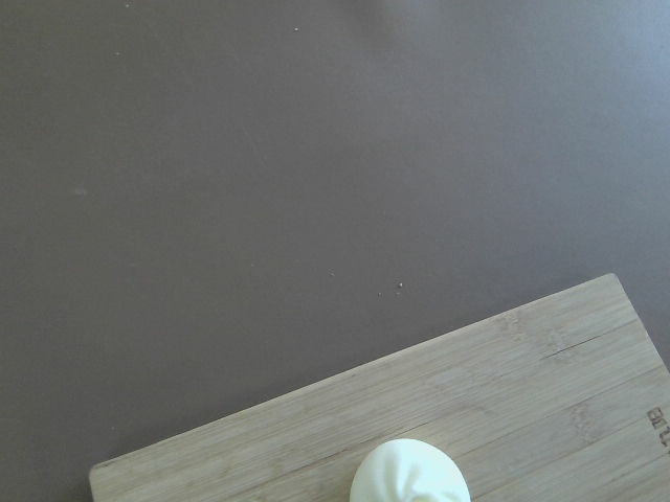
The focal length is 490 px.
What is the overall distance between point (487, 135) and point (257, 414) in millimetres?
256

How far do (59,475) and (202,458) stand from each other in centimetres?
7.7

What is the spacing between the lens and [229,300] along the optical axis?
0.973 feet

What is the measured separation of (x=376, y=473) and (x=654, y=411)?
0.185 metres

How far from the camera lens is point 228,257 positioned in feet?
1.001

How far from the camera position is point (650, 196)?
1.209 feet

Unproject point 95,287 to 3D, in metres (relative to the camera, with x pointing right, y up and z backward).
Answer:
(-0.142, -0.020, -0.288)

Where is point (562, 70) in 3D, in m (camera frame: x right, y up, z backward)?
(0.186, 0.150, -0.398)

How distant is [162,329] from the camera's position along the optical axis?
0.285 metres

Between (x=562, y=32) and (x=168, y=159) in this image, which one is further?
(x=562, y=32)

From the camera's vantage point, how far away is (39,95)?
0.323 meters

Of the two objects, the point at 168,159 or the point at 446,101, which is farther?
the point at 446,101

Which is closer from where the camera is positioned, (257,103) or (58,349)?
(58,349)

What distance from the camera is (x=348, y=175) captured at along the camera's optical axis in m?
0.337

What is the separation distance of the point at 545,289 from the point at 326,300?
5.93 inches

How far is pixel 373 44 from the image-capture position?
0.377 m

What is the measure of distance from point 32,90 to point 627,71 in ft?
1.501

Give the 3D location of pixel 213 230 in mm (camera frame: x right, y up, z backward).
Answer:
(-78, 15, -310)

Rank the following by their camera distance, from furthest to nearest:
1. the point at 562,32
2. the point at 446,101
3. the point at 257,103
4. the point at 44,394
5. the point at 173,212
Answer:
1. the point at 562,32
2. the point at 446,101
3. the point at 257,103
4. the point at 173,212
5. the point at 44,394

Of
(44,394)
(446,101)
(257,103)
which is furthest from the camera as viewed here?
(446,101)

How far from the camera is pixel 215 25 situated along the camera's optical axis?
1.188ft

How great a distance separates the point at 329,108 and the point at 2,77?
8.67 inches

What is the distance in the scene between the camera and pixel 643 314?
0.334 meters
